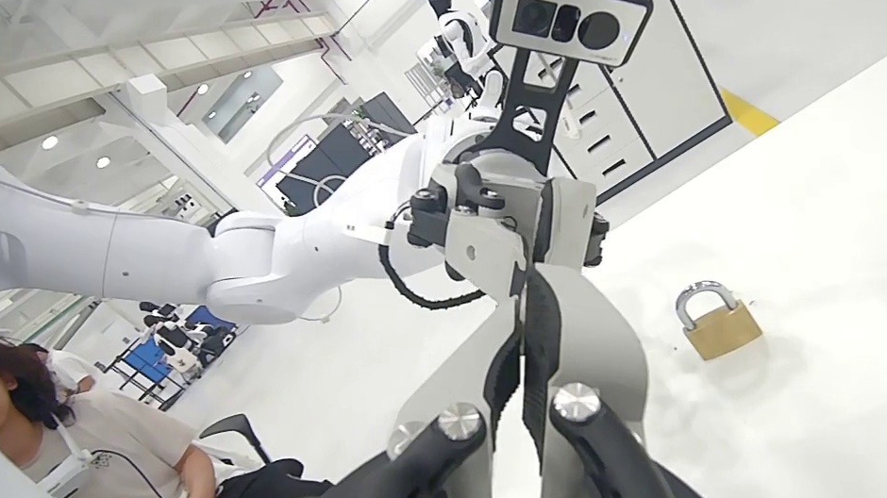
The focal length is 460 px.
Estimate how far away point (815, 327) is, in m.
0.279
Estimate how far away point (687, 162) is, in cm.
190.5
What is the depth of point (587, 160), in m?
2.003
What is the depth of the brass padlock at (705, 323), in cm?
30.2
